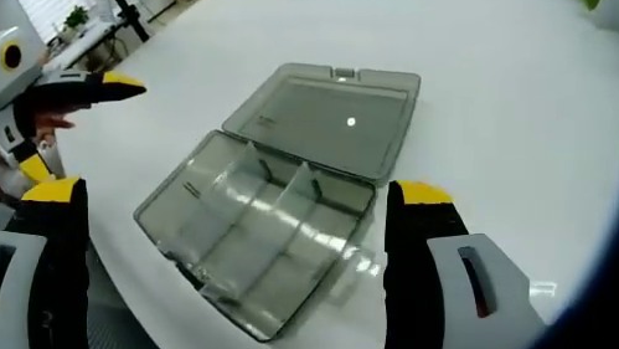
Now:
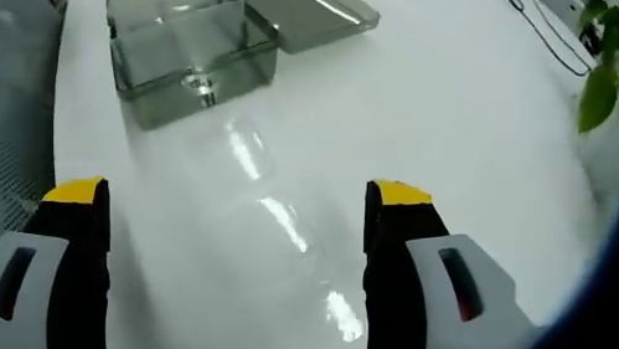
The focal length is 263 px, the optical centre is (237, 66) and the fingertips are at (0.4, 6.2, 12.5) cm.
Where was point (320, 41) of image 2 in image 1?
[399, 144]
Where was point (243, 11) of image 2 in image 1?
[309, 170]
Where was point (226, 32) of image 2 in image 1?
[303, 196]
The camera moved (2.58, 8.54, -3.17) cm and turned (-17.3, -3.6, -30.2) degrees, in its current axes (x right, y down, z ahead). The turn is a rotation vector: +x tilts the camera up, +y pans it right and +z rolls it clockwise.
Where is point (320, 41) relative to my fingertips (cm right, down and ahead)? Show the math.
Same point in image 1: (399, 144)
Lens distortion: too large to triangulate
Depth by eye ≈ 19.6 cm
Right of the camera ≈ 6.4 cm
Down from the camera ≈ -2.0 cm
From the fingertips = (right, down, depth) − fingertips = (6.4, -2.0, 19.6) − (0.4, 6.2, 12.5) = (6.0, -8.2, 7.1) cm
Would closing now pinch that exact spot? no
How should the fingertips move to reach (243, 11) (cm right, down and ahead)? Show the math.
Same point in image 1: (309, 170)
Lens distortion: too large to triangulate
Depth by eye ≈ 21.4 cm
Right of the camera = (x − centre x) × depth ÷ focal length = (243 − 237) × 21.4 ÷ 263 = 0.5 cm
Down from the camera = (y − centre y) × depth ÷ focal length = (11 − 66) × 21.4 ÷ 263 = -4.5 cm
From the fingertips = (right, down, depth) − fingertips = (0.5, -4.5, 21.4) − (0.4, 6.2, 12.5) = (0.1, -10.7, 8.9) cm
Would closing now pinch that exact spot? no
